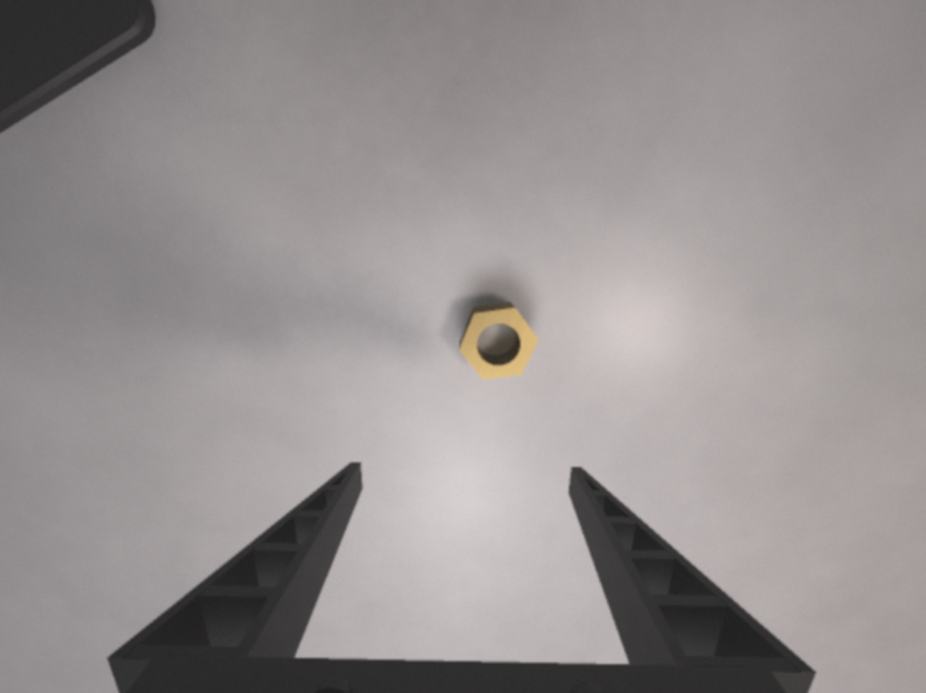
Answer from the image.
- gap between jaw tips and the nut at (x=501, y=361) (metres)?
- 0.080 m
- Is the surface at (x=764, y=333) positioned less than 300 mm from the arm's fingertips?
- yes
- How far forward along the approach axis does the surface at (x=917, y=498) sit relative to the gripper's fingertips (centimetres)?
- 9.5 cm
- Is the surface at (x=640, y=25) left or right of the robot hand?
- right
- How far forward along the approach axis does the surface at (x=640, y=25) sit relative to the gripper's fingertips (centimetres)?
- 8.3 cm
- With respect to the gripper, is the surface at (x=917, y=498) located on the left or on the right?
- right
